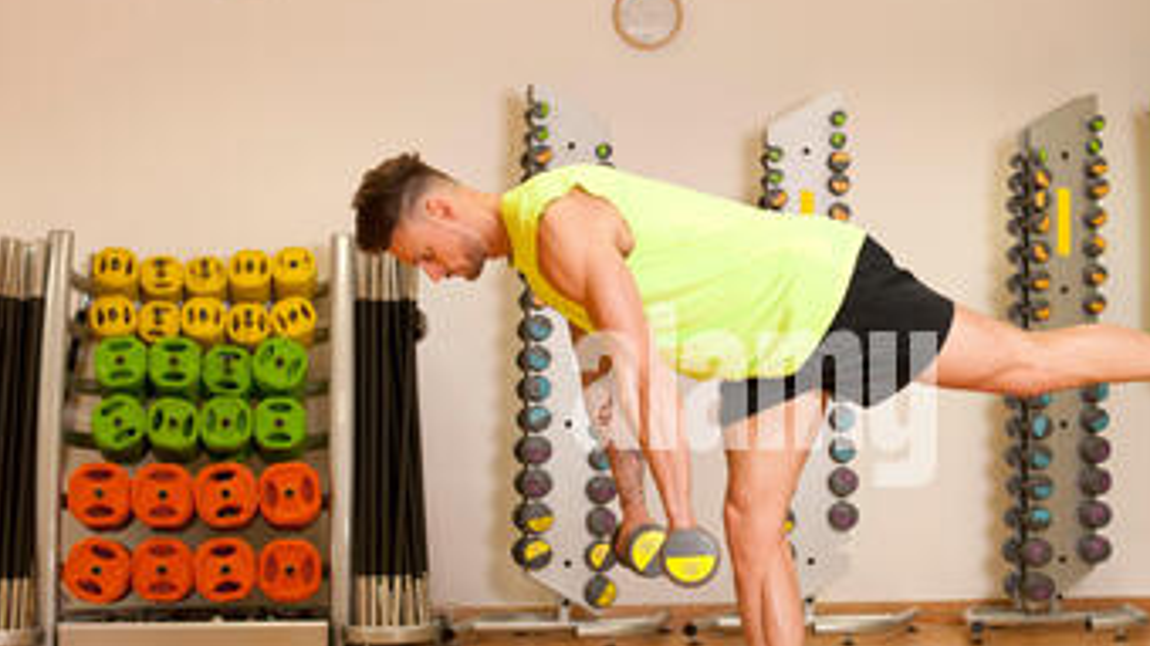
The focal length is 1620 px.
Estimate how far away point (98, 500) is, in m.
4.789
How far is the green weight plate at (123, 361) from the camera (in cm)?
484.8
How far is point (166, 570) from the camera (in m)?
4.820
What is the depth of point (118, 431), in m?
4.820
